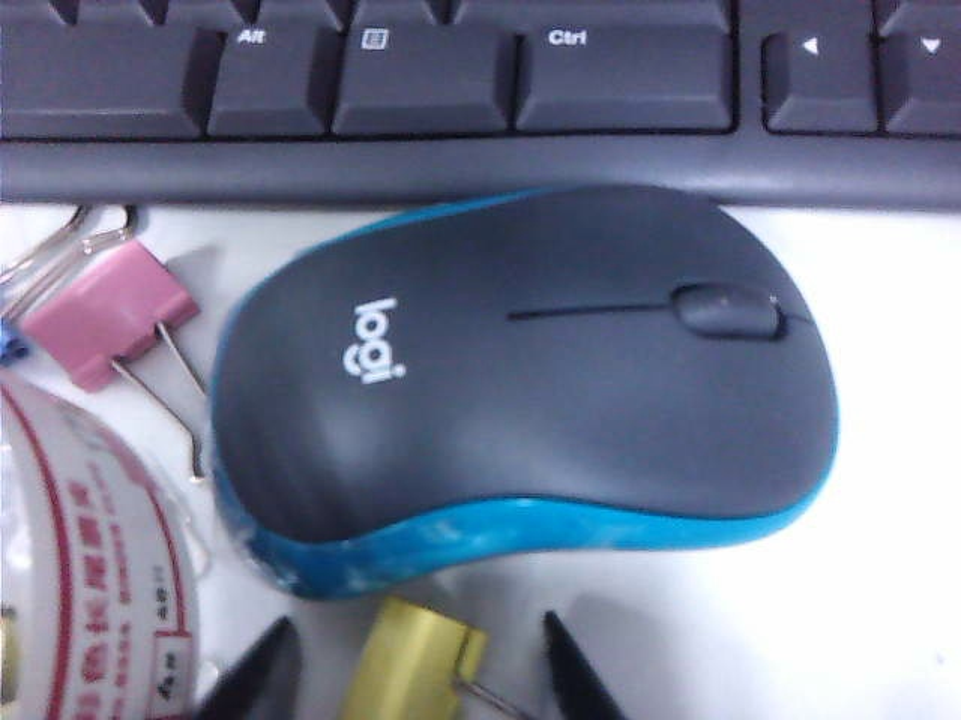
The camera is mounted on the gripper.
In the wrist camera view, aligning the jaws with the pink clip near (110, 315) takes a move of 62 mm left and 22 mm up.
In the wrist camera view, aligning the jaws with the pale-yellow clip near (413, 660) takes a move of 1 mm left and 3 mm down.
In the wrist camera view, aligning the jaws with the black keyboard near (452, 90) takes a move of 1 mm right and 58 mm up.
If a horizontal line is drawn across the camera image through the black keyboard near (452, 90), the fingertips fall below it.
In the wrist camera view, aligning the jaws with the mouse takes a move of 13 mm right and 34 mm up.
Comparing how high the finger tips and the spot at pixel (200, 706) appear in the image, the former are higher.
